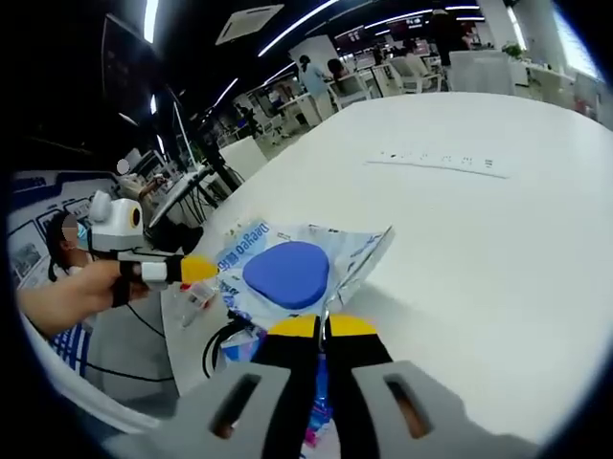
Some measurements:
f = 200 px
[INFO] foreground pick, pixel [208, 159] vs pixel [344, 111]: Pixel [208, 159].
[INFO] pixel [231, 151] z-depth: 187 centimeters.
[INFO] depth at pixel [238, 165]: 190 centimeters.
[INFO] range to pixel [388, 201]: 29 centimeters.
